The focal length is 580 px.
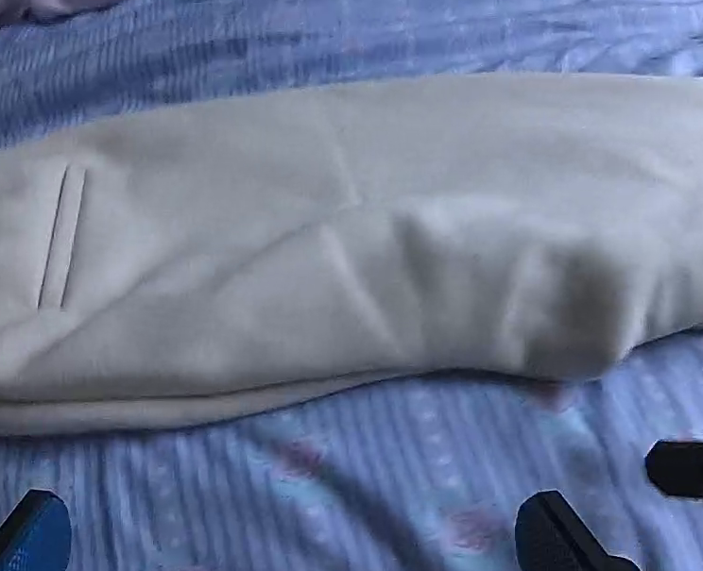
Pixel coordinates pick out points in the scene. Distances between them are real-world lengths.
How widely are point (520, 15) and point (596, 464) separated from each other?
435 millimetres

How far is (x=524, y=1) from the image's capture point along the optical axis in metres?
0.499

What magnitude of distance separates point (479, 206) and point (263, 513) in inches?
7.09

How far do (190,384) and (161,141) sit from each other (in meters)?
0.164

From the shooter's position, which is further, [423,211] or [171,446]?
[423,211]

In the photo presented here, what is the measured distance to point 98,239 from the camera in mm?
254

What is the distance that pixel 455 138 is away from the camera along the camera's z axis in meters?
0.332

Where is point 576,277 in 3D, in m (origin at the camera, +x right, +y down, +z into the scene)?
(0.089, -0.005, 0.217)

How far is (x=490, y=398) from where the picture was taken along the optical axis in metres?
0.215

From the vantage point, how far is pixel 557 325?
0.213m

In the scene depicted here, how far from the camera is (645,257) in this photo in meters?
0.218

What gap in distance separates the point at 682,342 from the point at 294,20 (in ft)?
1.167

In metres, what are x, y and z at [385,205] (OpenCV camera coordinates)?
(0.015, -0.035, 0.248)

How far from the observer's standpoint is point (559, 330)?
0.696 ft

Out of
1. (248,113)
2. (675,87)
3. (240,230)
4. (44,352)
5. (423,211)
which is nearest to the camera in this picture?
(44,352)

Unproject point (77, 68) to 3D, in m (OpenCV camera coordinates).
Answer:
(-0.210, -0.176, 0.396)

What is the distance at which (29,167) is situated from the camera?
0.266 meters

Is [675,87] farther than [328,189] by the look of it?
Yes

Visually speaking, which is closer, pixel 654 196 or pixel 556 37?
pixel 654 196

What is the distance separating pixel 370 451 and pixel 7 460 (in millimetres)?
148

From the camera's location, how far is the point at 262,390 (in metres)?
0.208

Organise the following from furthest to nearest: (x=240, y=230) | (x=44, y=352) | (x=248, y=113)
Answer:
1. (x=248, y=113)
2. (x=240, y=230)
3. (x=44, y=352)

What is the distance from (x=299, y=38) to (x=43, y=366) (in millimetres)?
330
